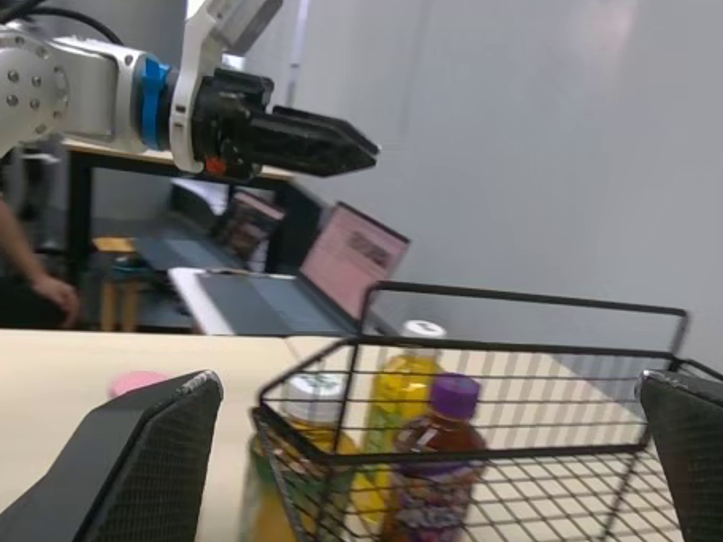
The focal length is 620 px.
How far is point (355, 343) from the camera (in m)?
0.24
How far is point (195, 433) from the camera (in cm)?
8.9
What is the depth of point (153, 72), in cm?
34.3
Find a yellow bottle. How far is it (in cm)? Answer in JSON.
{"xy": [400, 400], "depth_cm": 39.9}
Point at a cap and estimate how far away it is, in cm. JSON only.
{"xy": [455, 392], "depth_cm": 34.4}
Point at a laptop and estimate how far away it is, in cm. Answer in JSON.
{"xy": [357, 254], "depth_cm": 123.4}
